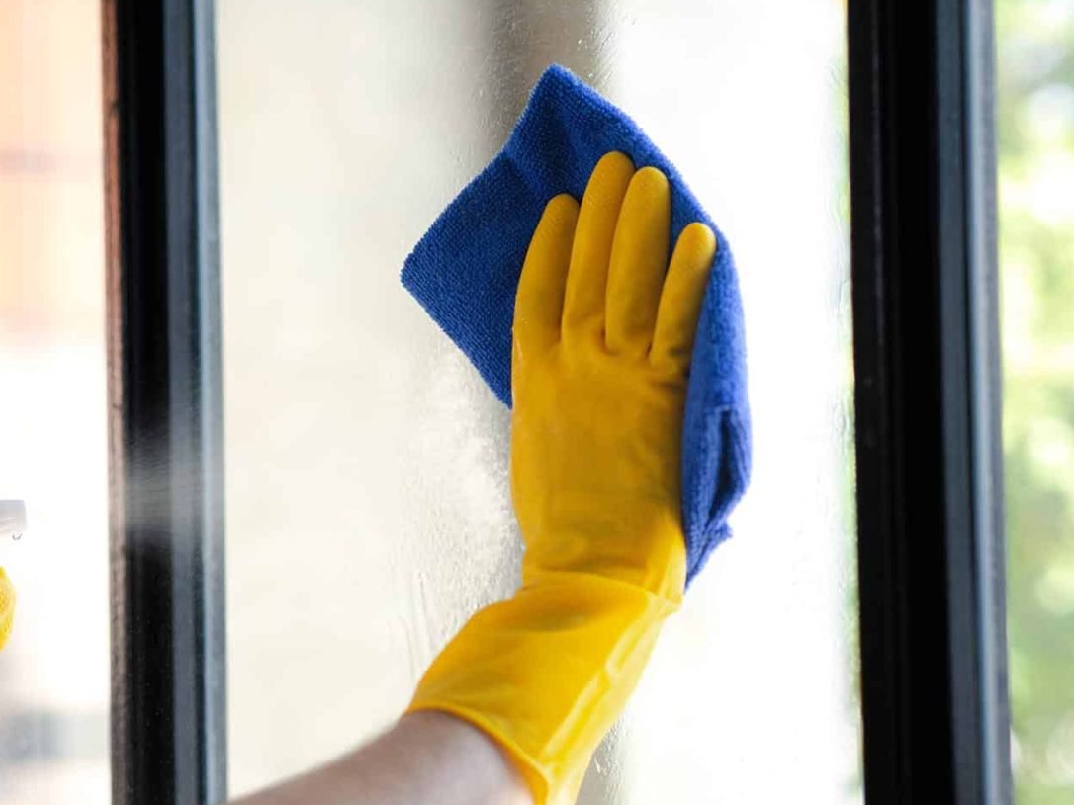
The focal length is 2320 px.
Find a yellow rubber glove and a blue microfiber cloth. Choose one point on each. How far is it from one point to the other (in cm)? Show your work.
Yellow rubber glove: pixel (582, 488), depth ≈ 90.9 cm
Blue microfiber cloth: pixel (496, 257), depth ≈ 96.7 cm
Difference across the image ≈ 10.2 cm
Depth difference = 96.7 − 90.9 = 5.8 cm
Total distance = √(difference across the image² + depth difference²) = √(10.2² + 5.8²) = 11.7 cm
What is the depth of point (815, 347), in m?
0.98
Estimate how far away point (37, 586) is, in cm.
119.6
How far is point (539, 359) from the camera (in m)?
0.94
